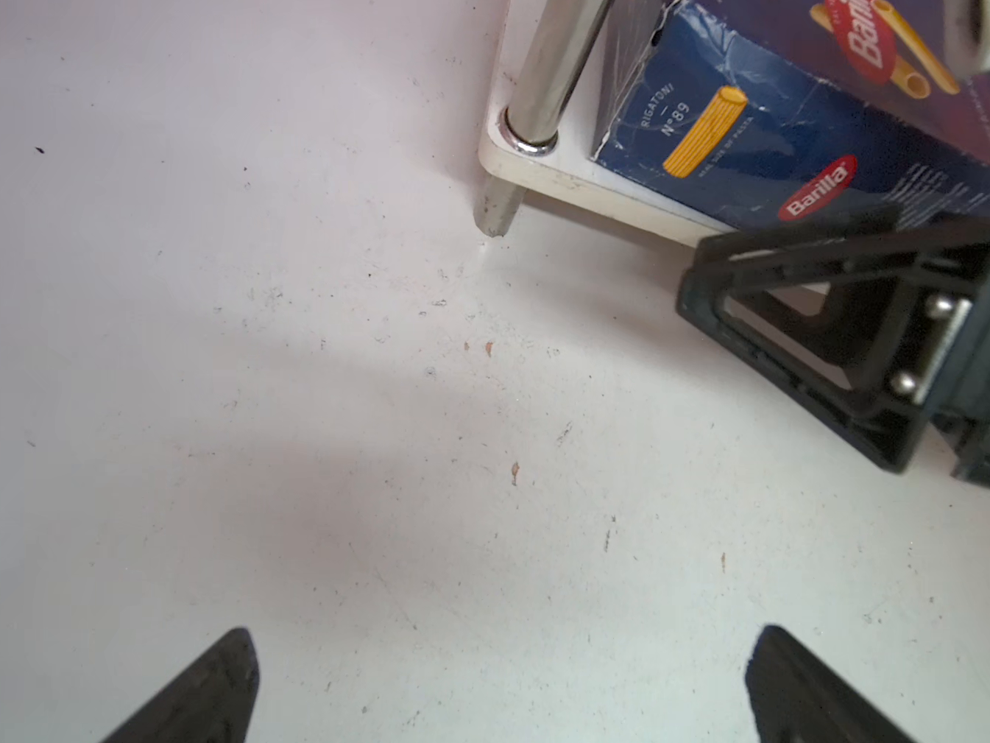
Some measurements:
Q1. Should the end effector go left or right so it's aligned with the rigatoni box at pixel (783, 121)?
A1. Easy: right.

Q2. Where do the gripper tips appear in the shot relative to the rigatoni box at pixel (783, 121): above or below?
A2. In the shot, the gripper tips are below the rigatoni box at pixel (783, 121).

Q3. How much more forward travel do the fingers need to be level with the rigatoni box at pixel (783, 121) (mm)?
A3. Looks like 167 millimetres.

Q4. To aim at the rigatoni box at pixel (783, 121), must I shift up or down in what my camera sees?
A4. Shift up, then it points at the rigatoni box at pixel (783, 121).

